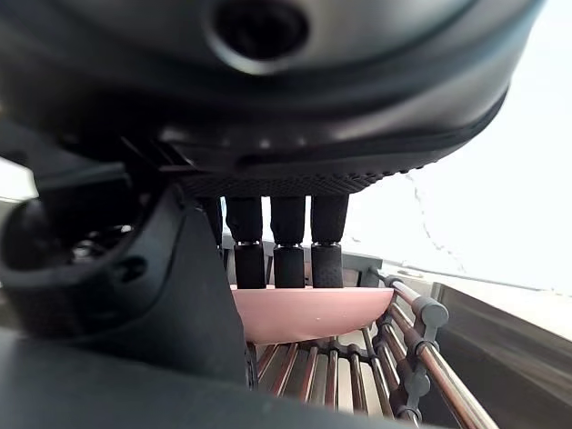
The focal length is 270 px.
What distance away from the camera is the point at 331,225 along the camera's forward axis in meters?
0.132

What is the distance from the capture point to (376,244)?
50.3 centimetres

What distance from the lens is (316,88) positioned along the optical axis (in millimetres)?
50

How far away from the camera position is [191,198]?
0.221 ft

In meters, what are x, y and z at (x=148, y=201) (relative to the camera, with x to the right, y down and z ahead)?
(-0.027, -0.003, 0.054)

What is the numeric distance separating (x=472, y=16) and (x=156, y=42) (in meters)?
0.048

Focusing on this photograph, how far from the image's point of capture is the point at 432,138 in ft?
0.200

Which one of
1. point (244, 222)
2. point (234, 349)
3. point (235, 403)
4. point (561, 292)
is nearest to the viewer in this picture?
point (235, 403)

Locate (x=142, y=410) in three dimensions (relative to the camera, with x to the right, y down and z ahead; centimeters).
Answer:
(-2.1, 2.9, 3.9)

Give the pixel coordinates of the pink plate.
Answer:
(306, 312)

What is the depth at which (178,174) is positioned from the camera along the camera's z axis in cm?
6.3

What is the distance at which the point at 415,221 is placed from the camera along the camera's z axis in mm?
485

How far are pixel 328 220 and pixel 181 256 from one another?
85 millimetres

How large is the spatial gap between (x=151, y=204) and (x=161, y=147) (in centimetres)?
1.2

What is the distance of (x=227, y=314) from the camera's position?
72 millimetres

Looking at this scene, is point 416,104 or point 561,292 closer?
point 416,104

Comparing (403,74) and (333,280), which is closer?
(403,74)
